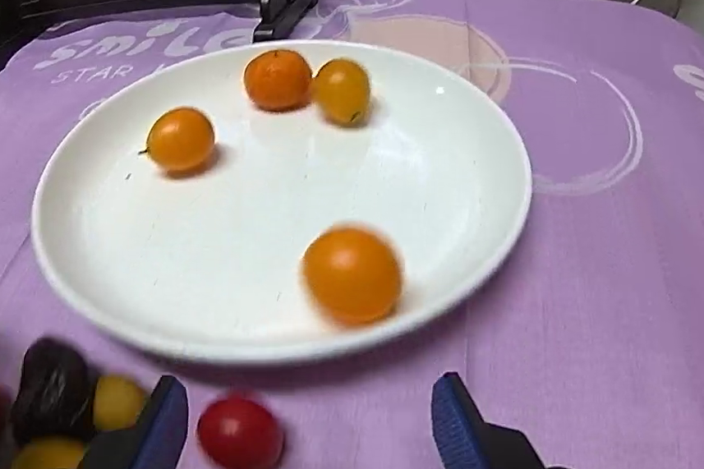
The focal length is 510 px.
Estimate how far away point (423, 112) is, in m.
0.29
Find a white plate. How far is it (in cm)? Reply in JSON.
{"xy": [189, 270], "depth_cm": 23.2}
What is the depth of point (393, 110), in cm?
30.4
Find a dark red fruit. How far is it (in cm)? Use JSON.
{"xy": [239, 433], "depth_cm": 15.6}
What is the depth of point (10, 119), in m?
0.36
